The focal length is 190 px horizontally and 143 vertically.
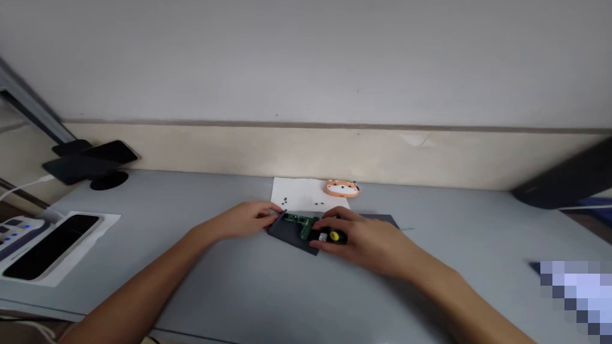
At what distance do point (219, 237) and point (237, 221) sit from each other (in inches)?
1.57

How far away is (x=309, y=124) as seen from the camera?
0.38 m

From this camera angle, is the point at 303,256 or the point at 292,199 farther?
the point at 292,199

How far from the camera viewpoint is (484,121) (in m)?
1.32

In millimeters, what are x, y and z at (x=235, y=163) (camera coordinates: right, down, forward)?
(-174, -30, 444)

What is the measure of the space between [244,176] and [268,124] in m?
0.19

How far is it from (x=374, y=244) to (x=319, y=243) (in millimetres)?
84

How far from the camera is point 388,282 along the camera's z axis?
11.97 inches

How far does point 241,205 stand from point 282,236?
0.11 metres

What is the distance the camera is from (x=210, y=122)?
0.35 meters

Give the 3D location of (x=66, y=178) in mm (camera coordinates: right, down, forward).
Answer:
(-501, 18, 283)

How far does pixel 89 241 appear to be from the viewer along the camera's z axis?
25.6cm

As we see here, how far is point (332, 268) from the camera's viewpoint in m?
0.31

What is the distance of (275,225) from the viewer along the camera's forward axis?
13.96 inches

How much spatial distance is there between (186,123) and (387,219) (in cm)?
45.9

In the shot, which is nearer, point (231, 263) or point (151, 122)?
point (231, 263)

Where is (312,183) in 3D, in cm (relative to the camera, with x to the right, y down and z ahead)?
(1.3, 3.5, 47.7)

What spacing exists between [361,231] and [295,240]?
0.13 m

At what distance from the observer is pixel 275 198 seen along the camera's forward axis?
1.372ft

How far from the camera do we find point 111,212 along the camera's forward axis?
1.035 ft
